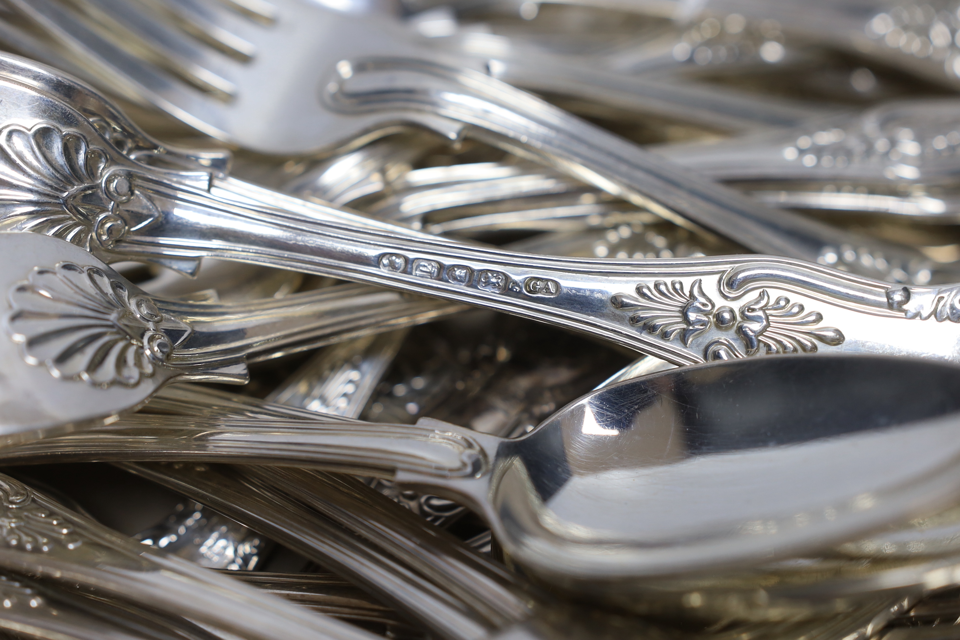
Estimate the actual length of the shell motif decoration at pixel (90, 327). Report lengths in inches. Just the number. 0.7
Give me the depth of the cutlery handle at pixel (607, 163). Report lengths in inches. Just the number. 4.6
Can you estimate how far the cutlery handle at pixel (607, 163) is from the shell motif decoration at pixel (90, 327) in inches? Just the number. 2.9
